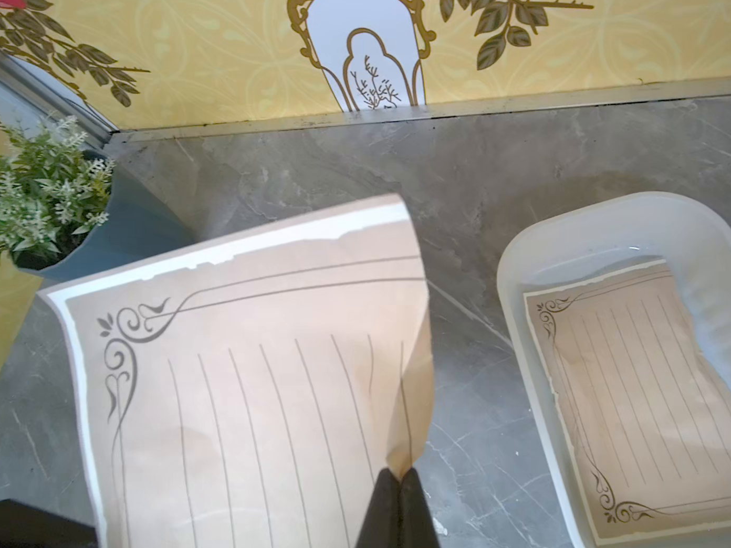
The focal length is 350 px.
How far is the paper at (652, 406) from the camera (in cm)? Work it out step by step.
True size ≈ 12.6 cm
Opposite edges: (566, 433), (725, 385)
Apparent size = sqrt((725 - 566)^2 + (433 - 385)^2) = 166 px
Depth = focal length * true size / apparent size = 350 * 12.6 / 166 = 26.6 cm
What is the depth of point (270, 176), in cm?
47.7
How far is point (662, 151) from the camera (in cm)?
35.9
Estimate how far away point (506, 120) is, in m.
0.418
